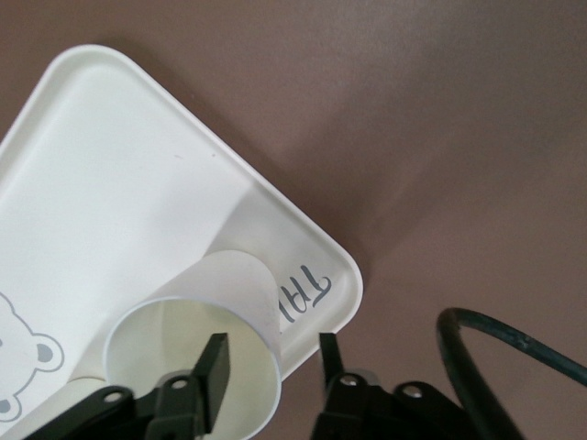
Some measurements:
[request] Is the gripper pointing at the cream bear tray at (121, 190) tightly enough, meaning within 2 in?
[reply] Nope
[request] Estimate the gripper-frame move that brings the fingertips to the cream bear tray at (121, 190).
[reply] Left by 3.7 in; up by 2.8 in; forward by 2.4 in
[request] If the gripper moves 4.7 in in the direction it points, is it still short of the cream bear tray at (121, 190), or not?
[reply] Nope
